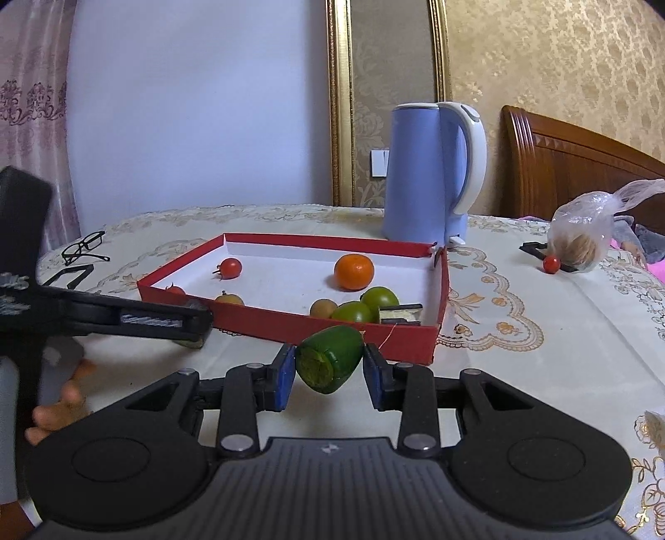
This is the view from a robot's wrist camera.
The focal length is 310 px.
The green chunk located at column 326, row 359 or the plastic bag: which one is nearer the camera?
[A] the green chunk [B] the plastic bag
Answer:
A
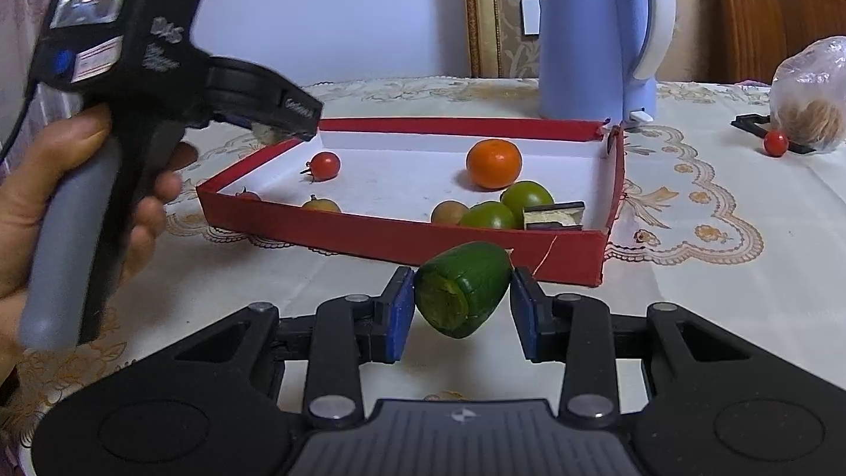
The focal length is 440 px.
The green chunk located at column 459, row 288 or the red box: which one is nearer the camera?
[A] the green chunk [B] the red box
Answer:
A
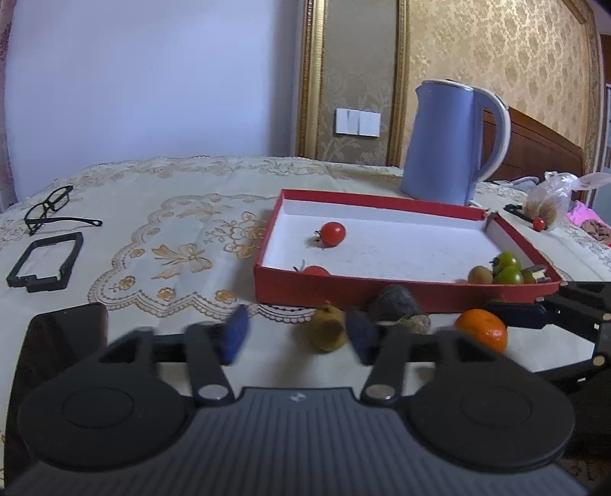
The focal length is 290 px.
The round orange fruit located at column 478, row 322 or the small yellow-green round fruit located at column 480, row 274: which one is nearer the camera?
[A] the small yellow-green round fruit [B] the round orange fruit
Answer:
B
